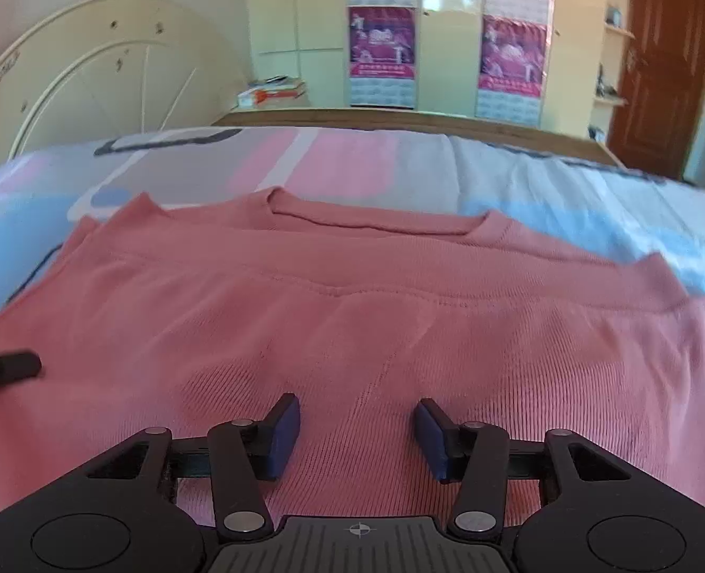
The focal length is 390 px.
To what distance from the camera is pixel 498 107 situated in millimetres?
2042

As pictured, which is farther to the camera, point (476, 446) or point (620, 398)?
point (620, 398)

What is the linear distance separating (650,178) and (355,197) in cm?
37.3

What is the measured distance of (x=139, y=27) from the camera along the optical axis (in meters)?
1.082

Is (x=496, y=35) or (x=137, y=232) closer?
(x=137, y=232)

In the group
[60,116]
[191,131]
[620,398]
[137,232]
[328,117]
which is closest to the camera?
[620,398]

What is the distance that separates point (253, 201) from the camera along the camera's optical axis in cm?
29.9

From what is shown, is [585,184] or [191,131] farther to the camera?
[191,131]

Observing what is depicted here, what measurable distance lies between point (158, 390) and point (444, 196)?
0.834 feet

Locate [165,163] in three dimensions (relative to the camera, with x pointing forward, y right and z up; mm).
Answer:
(410, -220, 148)

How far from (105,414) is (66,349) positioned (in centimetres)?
7.2

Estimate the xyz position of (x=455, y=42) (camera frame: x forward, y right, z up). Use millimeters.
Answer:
(1851, 565, 1392)

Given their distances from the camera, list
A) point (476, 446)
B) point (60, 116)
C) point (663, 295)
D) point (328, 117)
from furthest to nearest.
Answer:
1. point (328, 117)
2. point (60, 116)
3. point (663, 295)
4. point (476, 446)

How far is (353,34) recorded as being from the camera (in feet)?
6.311

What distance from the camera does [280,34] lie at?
77.39 inches

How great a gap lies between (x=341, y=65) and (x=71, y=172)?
6.582ft

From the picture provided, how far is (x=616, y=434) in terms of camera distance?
130 millimetres

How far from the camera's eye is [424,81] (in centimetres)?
203.4

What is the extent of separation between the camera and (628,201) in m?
0.318

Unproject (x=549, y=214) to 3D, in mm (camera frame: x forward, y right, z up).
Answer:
(290, 161, 61)

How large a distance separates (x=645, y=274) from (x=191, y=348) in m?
0.283

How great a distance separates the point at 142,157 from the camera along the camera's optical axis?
438 millimetres

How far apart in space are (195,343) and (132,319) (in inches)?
2.18
